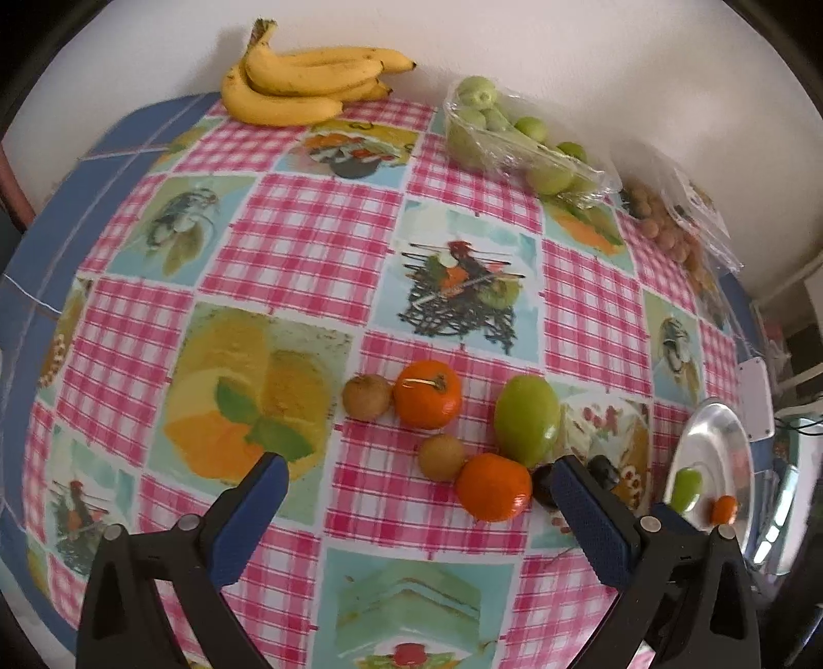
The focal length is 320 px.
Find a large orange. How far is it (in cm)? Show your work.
Location: (427, 389)
Endpoints: (427, 360), (427, 429)
Apparent span = 429 − 360 = 69 px
Real span ≈ 3.5 cm
Distance = focal length × real span ÷ apparent span = 320 × 3.5 ÷ 69 = 16.2 cm
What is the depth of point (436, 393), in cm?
15.5
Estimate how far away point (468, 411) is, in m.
0.187
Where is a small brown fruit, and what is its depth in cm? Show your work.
Location: (367, 393)
Endpoints: (342, 397), (391, 397)
Apparent span = 391 − 342 = 49 px
Real span ≈ 2.5 cm
Distance = focal length × real span ÷ apparent span = 320 × 2.5 ÷ 49 = 16.3 cm
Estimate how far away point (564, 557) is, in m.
0.166
